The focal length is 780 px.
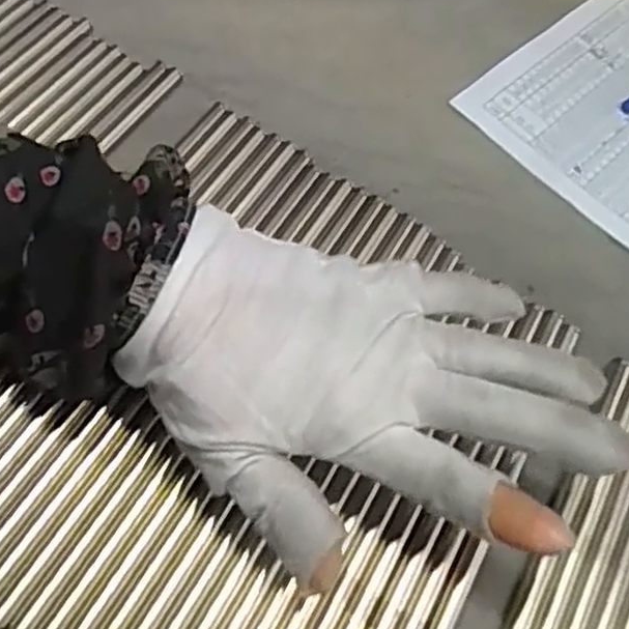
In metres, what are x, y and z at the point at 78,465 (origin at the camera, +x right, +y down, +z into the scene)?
(-0.086, 0.053, 0.285)

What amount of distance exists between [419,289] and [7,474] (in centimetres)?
16.2

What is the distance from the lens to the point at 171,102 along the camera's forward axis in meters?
0.364

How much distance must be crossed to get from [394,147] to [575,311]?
109 mm

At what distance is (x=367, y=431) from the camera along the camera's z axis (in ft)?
0.858

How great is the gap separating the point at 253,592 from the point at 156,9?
0.286m

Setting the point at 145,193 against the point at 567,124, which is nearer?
the point at 145,193

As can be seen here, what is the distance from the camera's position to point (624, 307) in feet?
1.178

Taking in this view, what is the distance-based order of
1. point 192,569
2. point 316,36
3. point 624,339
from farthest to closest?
point 316,36 → point 624,339 → point 192,569

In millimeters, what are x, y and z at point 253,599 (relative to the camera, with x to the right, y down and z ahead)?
(-22, 92, 278)

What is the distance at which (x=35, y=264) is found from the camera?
230 millimetres

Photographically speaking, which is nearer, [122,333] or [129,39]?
[122,333]

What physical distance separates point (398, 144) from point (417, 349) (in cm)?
13.8

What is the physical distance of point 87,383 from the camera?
0.265 m

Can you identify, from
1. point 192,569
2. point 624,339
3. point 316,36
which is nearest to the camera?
point 192,569

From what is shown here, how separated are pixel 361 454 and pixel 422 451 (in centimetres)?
1.9

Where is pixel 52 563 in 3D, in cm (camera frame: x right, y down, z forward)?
(-8.9, 8.1, 27.1)

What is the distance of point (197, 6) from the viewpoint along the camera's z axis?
0.396 m

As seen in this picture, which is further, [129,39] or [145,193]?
[129,39]

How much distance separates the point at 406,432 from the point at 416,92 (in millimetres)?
200

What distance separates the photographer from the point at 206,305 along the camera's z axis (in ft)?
0.833

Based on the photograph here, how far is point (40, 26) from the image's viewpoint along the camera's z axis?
37.3 cm

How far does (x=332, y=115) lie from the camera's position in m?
0.377
